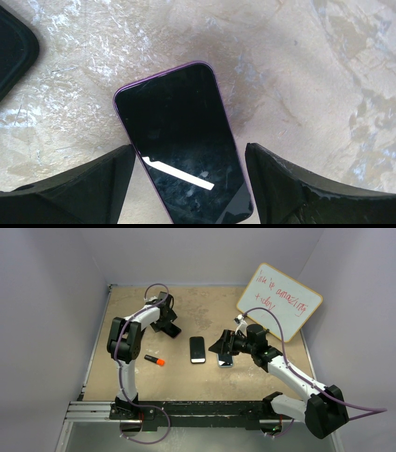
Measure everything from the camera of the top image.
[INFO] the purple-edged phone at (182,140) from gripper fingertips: 11 millimeters
